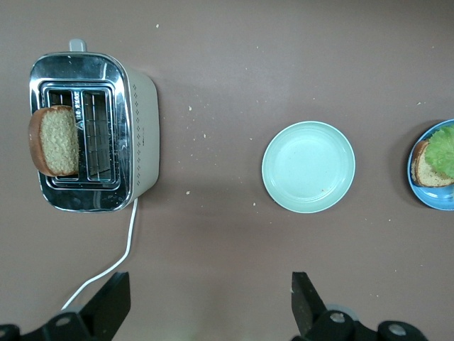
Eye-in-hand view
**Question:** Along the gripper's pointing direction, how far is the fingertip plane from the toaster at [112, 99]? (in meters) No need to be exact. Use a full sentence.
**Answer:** In the pointing direction, the distance still to close between the jaws and the toaster is 0.26 metres.

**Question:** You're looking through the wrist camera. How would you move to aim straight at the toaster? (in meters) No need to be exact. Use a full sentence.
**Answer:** Getting the TCP in line with the toaster takes 0.16 metres to the left and 0.15 metres up.

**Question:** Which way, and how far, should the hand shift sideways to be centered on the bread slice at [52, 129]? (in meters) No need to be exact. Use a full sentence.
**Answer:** Relative to the jaws, the side-to-side position of the bread slice at [52, 129] is 0.24 metres to the left.

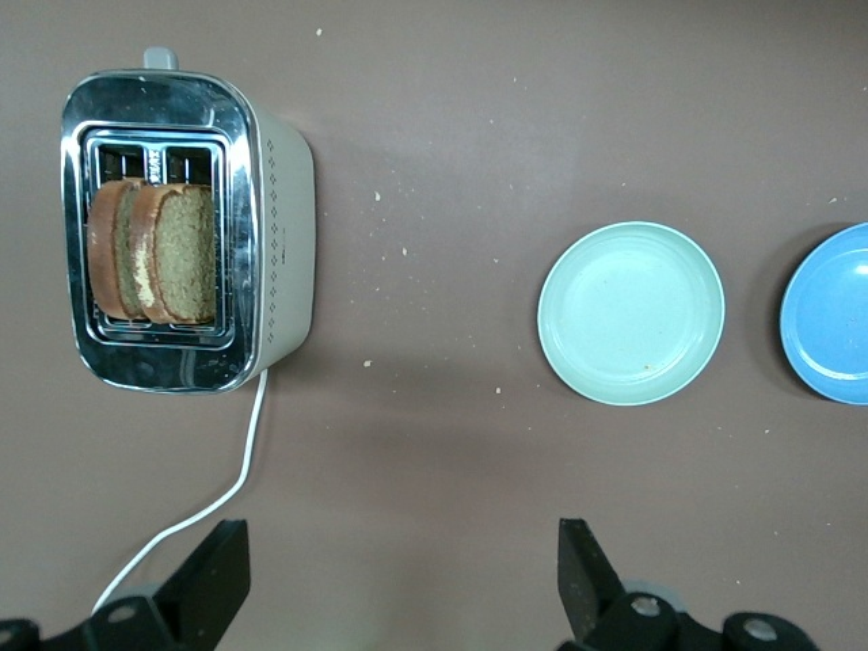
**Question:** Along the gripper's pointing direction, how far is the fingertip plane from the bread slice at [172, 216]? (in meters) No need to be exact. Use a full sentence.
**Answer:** In the pointing direction, the distance still to close between the jaws and the bread slice at [172, 216] is 0.22 metres.

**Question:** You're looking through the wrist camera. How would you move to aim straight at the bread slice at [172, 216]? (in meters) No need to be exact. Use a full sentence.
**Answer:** Getting the TCP in line with the bread slice at [172, 216] takes 0.18 metres to the left and 0.13 metres up.

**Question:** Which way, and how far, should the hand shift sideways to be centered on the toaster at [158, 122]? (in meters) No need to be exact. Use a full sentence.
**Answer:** Relative to the jaws, the side-to-side position of the toaster is 0.20 metres to the left.

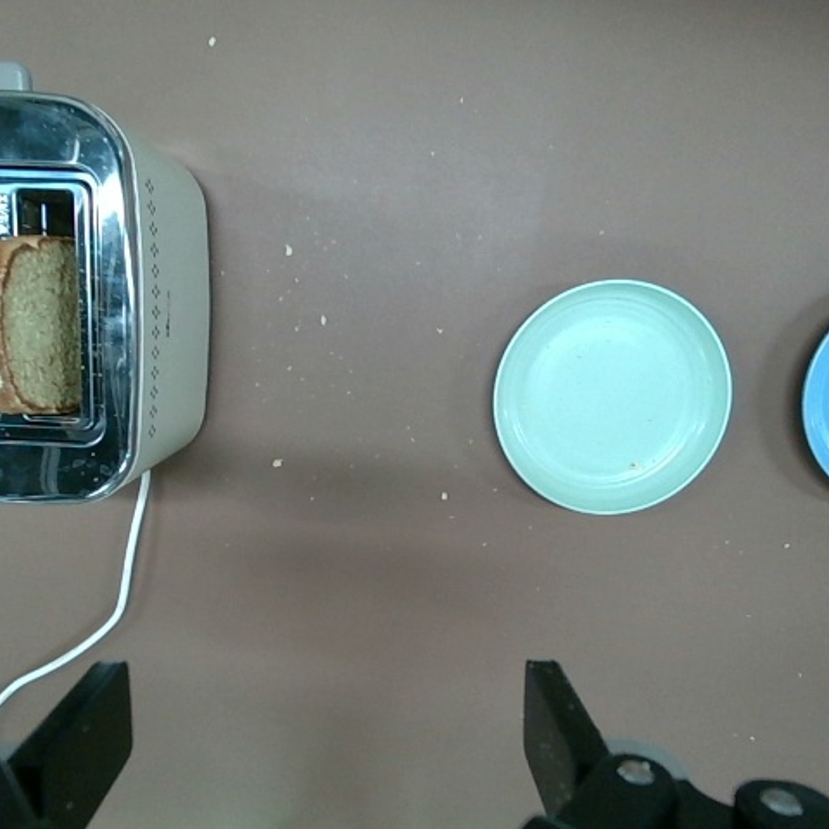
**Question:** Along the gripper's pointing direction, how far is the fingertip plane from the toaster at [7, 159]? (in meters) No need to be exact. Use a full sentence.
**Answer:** In the pointing direction, the distance still to close between the jaws and the toaster is 0.24 metres.

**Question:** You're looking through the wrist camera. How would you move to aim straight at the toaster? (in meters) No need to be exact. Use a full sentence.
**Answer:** Getting the TCP in line with the toaster takes 0.20 metres to the left and 0.19 metres up.

